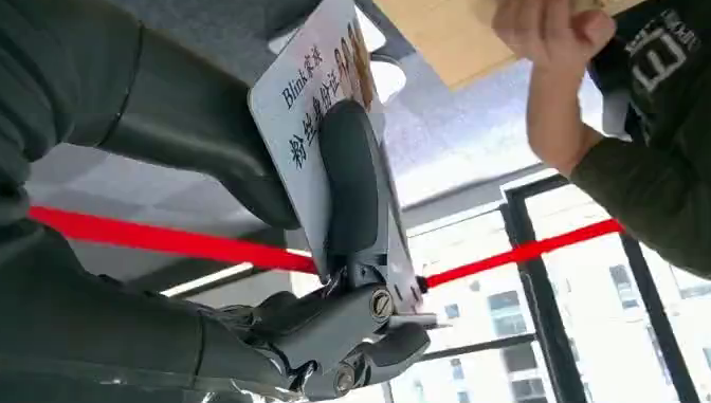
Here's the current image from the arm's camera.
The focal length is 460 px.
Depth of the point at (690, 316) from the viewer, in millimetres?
Approx. 2613 millimetres
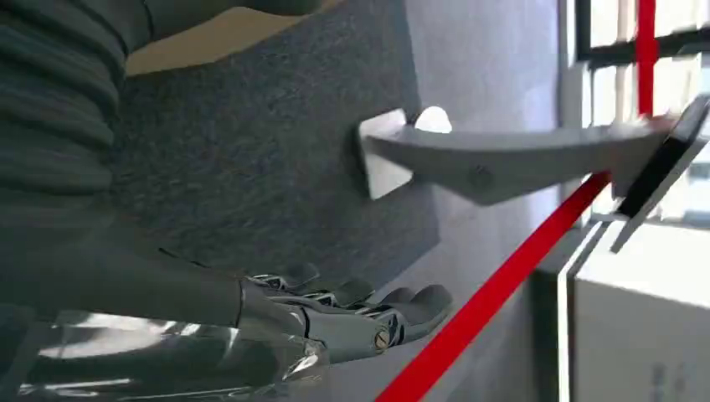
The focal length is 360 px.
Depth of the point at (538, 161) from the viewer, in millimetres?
Approx. 1015 millimetres
